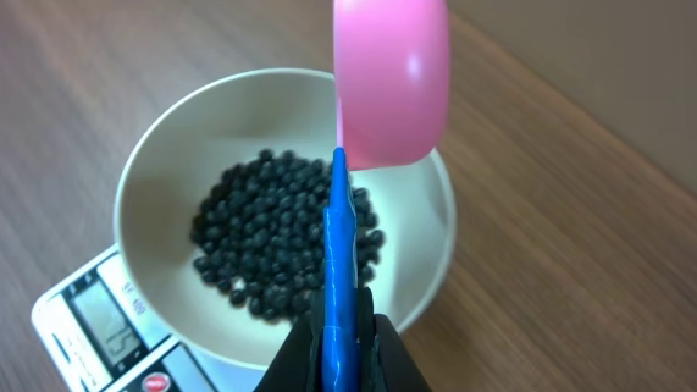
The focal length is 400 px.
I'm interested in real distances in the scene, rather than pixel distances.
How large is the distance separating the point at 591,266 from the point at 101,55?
0.46 metres

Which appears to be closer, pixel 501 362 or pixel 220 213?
pixel 220 213

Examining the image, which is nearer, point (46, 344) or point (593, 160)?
point (46, 344)

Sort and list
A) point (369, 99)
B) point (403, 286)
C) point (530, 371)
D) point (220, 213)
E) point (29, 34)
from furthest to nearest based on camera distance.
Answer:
point (29, 34) → point (530, 371) → point (220, 213) → point (403, 286) → point (369, 99)

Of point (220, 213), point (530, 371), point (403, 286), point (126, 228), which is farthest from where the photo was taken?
point (530, 371)

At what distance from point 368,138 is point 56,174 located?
283 mm

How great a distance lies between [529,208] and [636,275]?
98mm

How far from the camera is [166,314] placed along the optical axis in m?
0.17

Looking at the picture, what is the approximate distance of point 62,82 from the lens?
33.4 cm

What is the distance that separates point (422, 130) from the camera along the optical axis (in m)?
0.13

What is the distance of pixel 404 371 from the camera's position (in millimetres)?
67

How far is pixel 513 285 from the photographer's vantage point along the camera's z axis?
0.30 m

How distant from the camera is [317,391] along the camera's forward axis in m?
0.07

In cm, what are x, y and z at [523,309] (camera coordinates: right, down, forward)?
(13.0, 8.4, 29.5)

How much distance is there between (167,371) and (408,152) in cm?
19.5

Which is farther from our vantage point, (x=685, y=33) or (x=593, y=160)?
(x=593, y=160)

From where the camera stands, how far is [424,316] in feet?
0.93

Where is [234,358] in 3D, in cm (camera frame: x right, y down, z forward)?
(-4.7, 6.8, 16.6)

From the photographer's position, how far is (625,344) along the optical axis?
29.3 cm

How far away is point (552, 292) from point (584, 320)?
2.9cm

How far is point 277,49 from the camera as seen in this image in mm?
383

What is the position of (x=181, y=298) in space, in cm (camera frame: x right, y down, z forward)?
(-8.8, 5.4, 20.7)

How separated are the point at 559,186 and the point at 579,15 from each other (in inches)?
6.25
